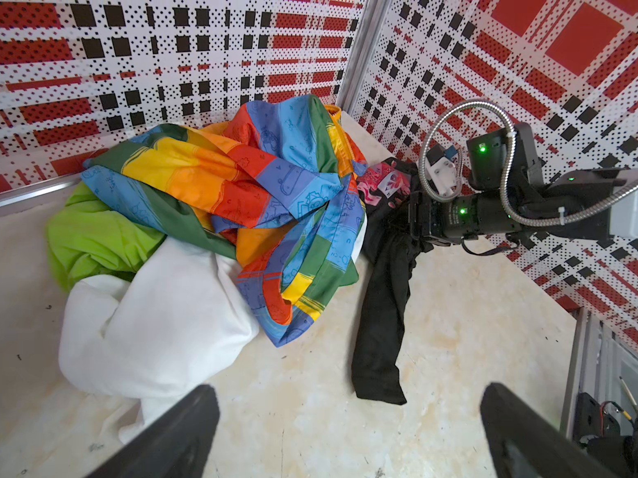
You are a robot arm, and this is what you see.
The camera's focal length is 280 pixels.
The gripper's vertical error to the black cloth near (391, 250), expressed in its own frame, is 121 mm down.
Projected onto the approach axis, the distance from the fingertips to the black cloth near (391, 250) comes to 330 mm.
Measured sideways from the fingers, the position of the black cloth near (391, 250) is 73 mm to the right.
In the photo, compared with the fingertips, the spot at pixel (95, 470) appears lower.
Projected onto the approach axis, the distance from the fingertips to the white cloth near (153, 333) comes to 138 mm.
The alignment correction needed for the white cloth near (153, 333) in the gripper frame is 183 mm to the left and 101 mm down.
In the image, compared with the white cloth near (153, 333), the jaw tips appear lower.
